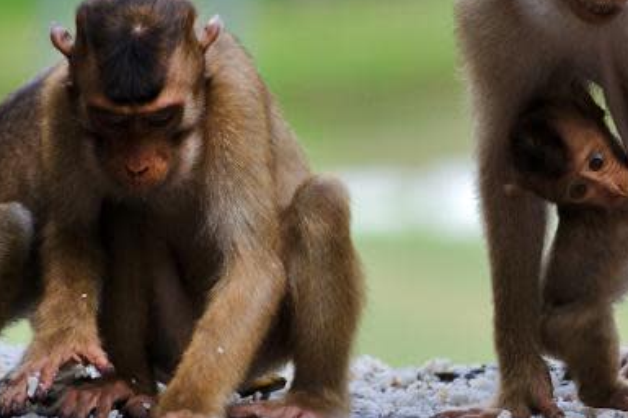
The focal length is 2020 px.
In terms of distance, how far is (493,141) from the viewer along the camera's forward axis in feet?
25.4

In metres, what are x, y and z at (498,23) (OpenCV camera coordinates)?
(0.69, -0.70, 7.58)

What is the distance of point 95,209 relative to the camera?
7.68 meters

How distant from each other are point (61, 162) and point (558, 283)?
1966 millimetres

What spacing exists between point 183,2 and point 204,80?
0.30 metres

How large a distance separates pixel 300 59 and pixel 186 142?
2576 centimetres

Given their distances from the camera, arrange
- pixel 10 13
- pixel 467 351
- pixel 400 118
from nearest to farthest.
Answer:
pixel 467 351, pixel 400 118, pixel 10 13

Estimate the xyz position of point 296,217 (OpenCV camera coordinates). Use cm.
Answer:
(-7, 3, 758)

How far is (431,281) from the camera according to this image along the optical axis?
20.5 m

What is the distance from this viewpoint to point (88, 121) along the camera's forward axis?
724 centimetres

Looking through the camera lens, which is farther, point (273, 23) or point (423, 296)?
point (273, 23)

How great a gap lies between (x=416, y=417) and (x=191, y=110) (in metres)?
1.62

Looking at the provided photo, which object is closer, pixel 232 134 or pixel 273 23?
pixel 232 134

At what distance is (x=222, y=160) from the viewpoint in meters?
7.43

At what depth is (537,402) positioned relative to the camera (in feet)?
25.5

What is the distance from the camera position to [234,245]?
7.42m

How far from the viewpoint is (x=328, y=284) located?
24.7ft

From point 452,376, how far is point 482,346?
8267mm

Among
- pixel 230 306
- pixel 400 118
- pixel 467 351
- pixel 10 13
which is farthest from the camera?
pixel 10 13

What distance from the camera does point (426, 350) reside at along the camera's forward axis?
1684cm

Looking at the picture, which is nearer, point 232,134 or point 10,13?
point 232,134

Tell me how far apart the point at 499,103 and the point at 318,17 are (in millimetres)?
26574

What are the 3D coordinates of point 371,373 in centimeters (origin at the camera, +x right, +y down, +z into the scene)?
(26, 75, 932)
